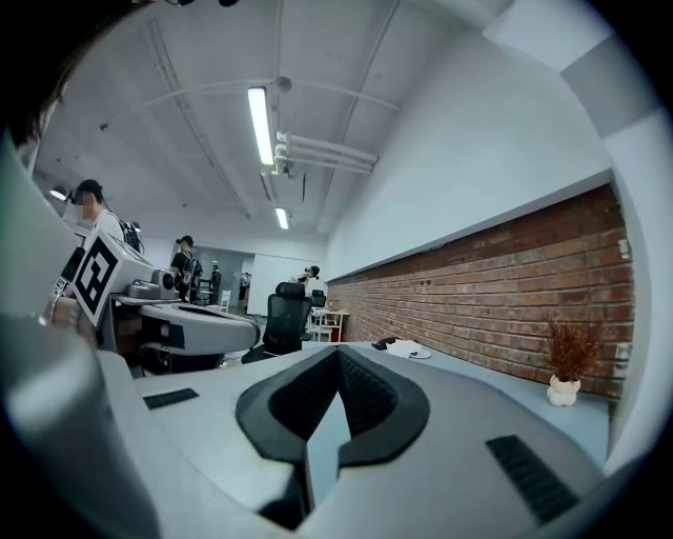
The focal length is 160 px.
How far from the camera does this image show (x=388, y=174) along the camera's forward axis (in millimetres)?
1492

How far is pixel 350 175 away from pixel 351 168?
2.060 ft

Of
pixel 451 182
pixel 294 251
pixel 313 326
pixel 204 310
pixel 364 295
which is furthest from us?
pixel 294 251

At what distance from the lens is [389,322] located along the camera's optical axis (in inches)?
56.23

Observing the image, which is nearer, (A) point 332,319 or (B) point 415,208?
(B) point 415,208

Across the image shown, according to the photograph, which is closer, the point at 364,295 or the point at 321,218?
the point at 364,295

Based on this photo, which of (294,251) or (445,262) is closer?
(445,262)

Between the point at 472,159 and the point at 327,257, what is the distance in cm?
446.8

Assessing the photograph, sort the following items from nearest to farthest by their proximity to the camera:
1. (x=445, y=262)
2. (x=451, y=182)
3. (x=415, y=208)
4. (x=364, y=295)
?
1. (x=451, y=182)
2. (x=445, y=262)
3. (x=415, y=208)
4. (x=364, y=295)

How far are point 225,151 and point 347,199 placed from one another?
258.2cm

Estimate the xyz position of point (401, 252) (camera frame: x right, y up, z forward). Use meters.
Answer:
(0.477, 0.120, 1.179)

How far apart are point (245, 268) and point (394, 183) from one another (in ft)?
17.246

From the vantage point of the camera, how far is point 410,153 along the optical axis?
1.109 meters

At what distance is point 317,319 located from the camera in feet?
9.347

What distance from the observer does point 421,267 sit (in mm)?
1118

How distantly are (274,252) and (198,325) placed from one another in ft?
17.143

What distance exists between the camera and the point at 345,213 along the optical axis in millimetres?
3290

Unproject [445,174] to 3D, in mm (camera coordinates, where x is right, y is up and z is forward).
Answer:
(626, 552, 757)

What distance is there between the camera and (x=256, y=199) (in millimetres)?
3748

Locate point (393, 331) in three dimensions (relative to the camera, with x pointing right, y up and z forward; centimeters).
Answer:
(49.0, -57.2, 133.5)

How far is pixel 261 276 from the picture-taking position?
15.448ft

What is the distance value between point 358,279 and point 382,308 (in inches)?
36.03

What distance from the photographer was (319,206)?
12.538ft
